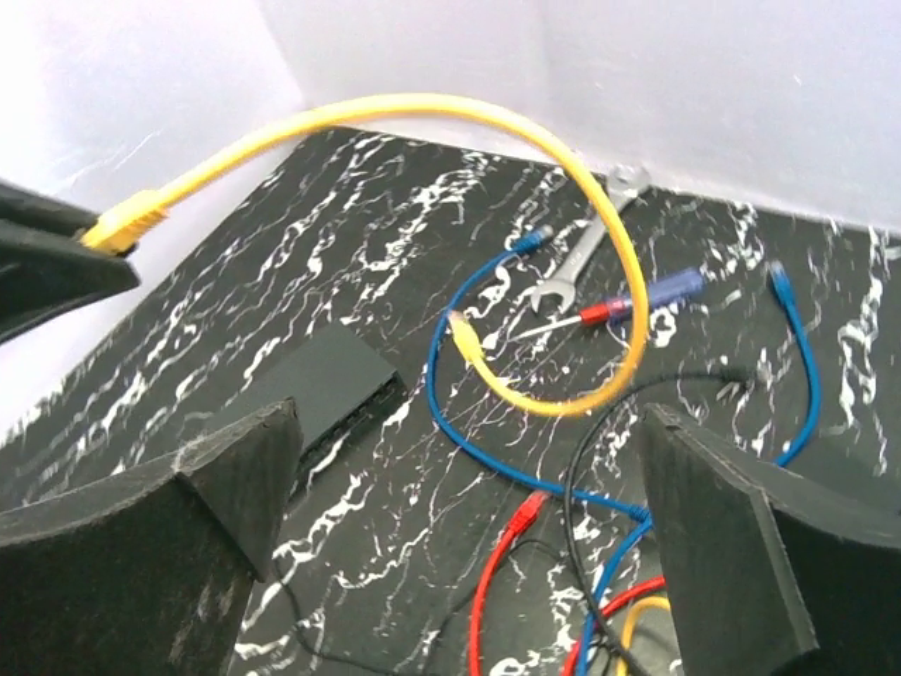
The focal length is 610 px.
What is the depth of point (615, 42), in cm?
59.4
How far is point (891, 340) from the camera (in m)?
0.51
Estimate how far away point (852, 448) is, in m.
0.46
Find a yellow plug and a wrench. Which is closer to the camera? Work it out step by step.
Yellow plug: at (130, 218), depth ≈ 21.7 cm
Wrench: at (627, 176), depth ≈ 67.7 cm
Compare the depths: 21.7 < 67.7
Closer: yellow plug
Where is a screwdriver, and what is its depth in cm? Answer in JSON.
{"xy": [682, 285], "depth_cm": 56.5}
